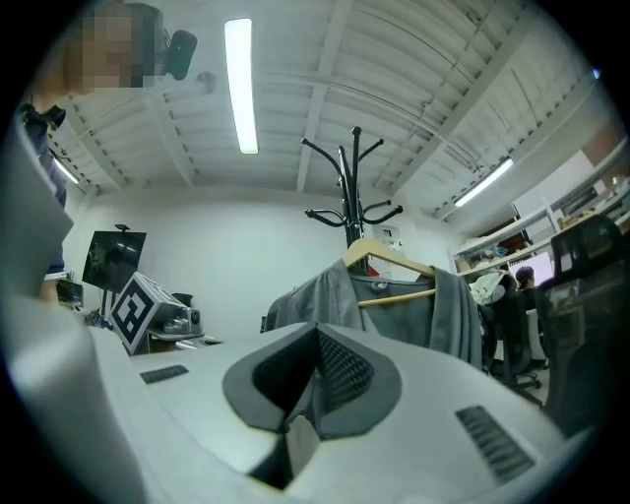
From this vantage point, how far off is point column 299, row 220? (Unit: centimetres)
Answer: Maybe 194.7 cm.
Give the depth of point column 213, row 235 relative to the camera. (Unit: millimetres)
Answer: Close to 1648 mm.
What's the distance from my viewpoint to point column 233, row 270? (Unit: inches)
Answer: Depth: 61.8 in.
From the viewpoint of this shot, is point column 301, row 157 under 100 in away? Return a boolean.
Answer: true
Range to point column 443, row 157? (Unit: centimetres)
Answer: I'd say 149.8 cm.
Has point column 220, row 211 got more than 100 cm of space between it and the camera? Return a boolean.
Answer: true
